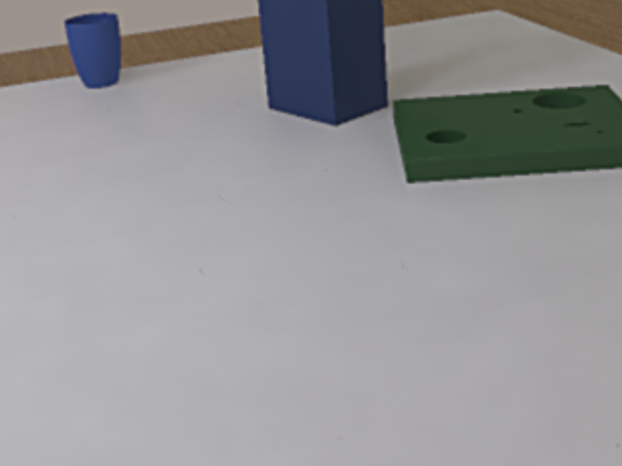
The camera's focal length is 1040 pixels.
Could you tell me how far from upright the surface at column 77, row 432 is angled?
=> about 90°
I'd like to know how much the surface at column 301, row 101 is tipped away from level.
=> about 90°
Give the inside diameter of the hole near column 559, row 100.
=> about 0.041 m
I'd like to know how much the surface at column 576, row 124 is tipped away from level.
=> about 0°
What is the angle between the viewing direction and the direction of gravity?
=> about 66°
